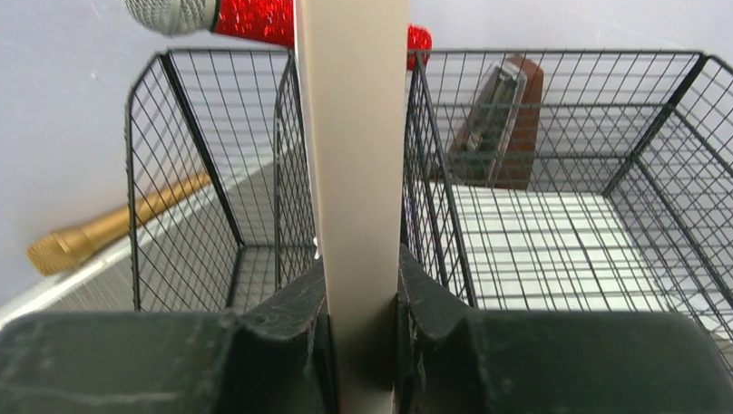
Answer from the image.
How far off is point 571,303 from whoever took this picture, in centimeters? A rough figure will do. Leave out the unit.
32
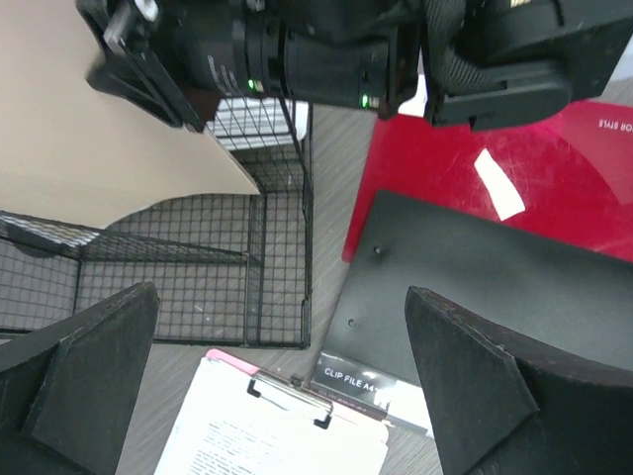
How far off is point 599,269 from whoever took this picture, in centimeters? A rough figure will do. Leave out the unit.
47
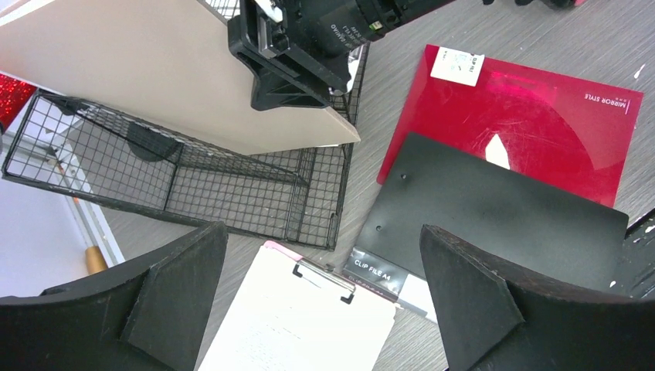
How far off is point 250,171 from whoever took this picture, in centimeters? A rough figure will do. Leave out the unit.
54
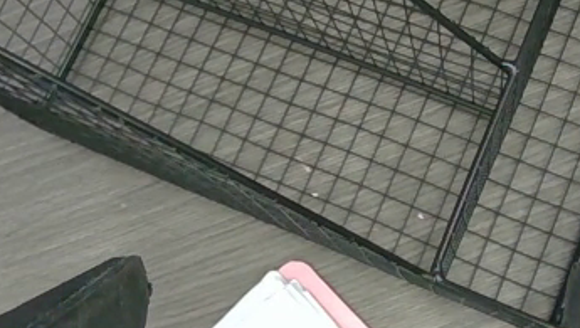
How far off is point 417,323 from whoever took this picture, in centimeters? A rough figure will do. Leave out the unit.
35
